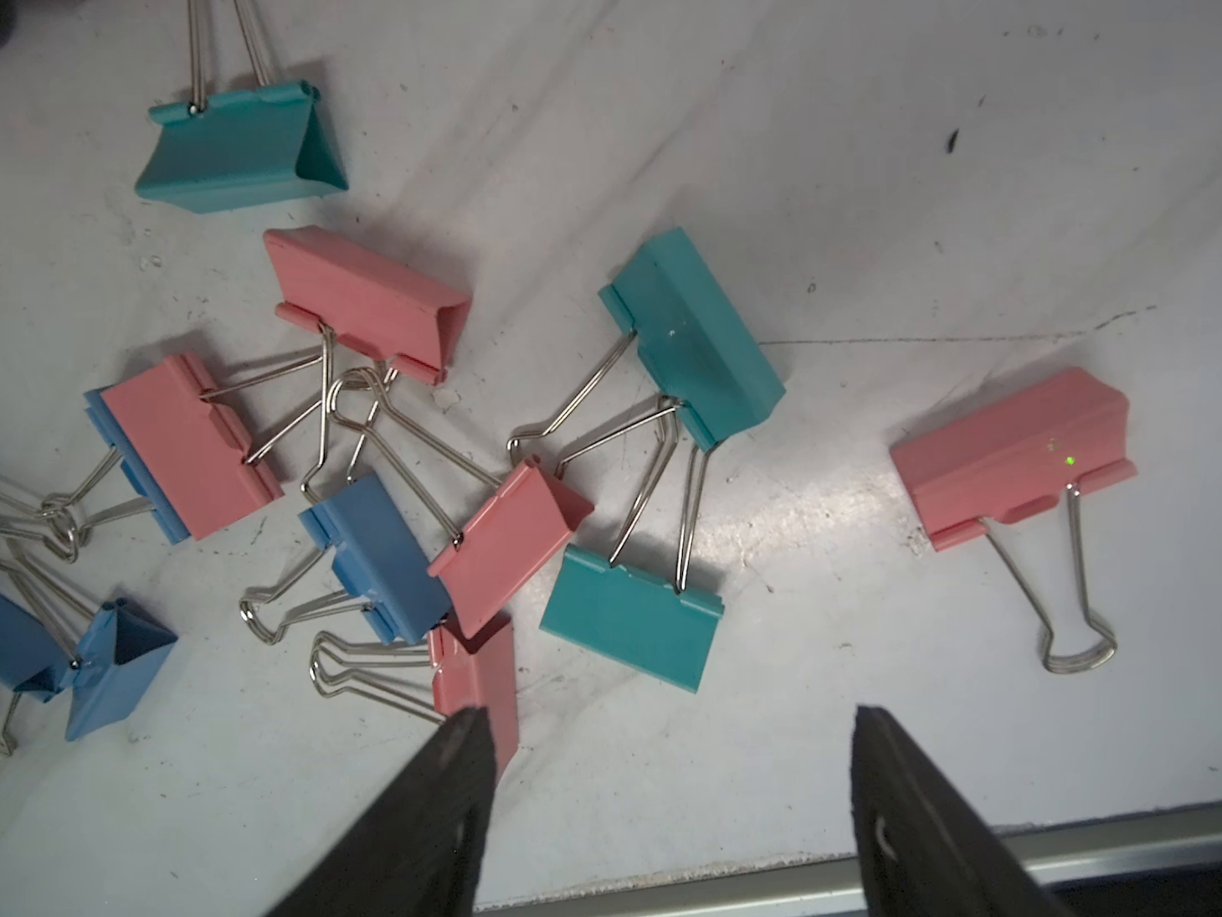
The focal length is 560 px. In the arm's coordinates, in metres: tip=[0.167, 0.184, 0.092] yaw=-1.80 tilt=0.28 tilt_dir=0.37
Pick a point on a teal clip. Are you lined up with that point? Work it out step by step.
Teal clip: at (628, 616)
Where the gripper would land: (717, 541)
Gap right in the picture ≈ -0.024 m
Gap up in the picture ≈ -0.019 m
Picture right, in the arm's axes = (cos(yaw), sin(yaw)) = (cos(-1.80), sin(-1.80)) = (-0.227, -0.974)
Picture up, in the arm's axes = (-sin(yaw), cos(yaw)) = (0.974, -0.227)
Move = gap right * picture right + gap up * picture up = -0.024 * (-0.227, -0.974) + (-0.019) * (0.974, -0.227) = (-0.013, 0.028) m
Target = tip + move = (0.167, 0.184) + (-0.013, 0.028) = (0.154, 0.212) m
Length of the move = sqrt((-0.013)^2 + 0.028^2) = 0.031 m
Lined up (within 0.02 m)? 0.031 >= 0.02, so no
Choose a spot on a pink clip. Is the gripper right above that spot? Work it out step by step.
Pink clip: at (1008, 455)
Where the gripper would land: (717, 541)
Gap right in the picture ≈ 0.072 m
Gap up in the picture ≈ 0.032 m
Picture right, in the arm's axes = (cos(yaw), sin(yaw)) = (cos(-1.80), sin(-1.80)) = (-0.227, -0.974)
Picture up, in the arm's axes = (-sin(yaw), cos(yaw)) = (0.974, -0.227)
Move = gap right * picture right + gap up * picture up = 0.072 * (-0.227, -0.974) + 0.032 * (0.974, -0.227) = (0.015, -0.077) m
Target = tip + move = (0.167, 0.184) + (0.015, -0.077) = (0.182, 0.107) m
Length of the move = sqrt(0.015^2 + (-0.077)^2) = 0.078 m
Lined up (within 0.02 m)? 0.078 >= 0.02, so no
